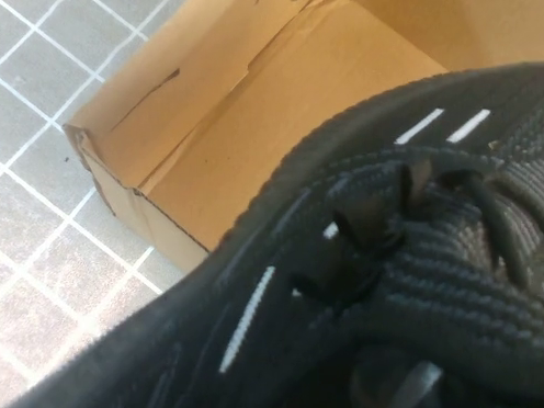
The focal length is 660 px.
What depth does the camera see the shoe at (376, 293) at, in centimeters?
It's 10.7 cm away.
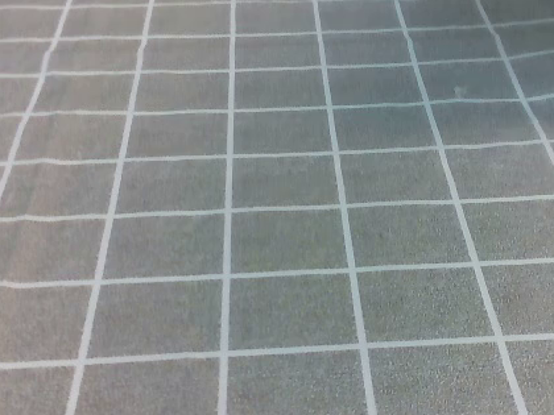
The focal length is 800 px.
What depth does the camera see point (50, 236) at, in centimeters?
It's 32.7 cm away.
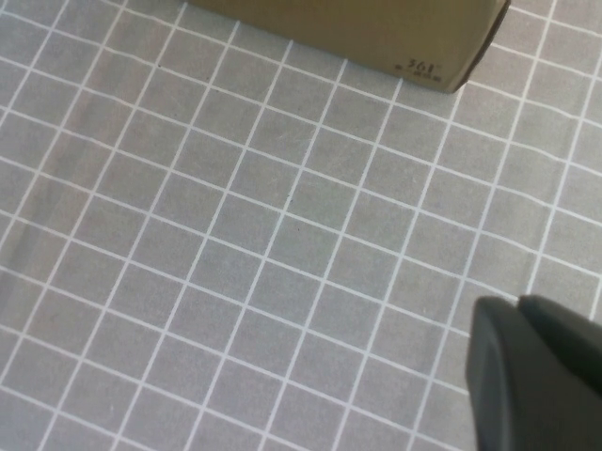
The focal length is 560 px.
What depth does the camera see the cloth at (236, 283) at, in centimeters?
It's 42.6 cm away.
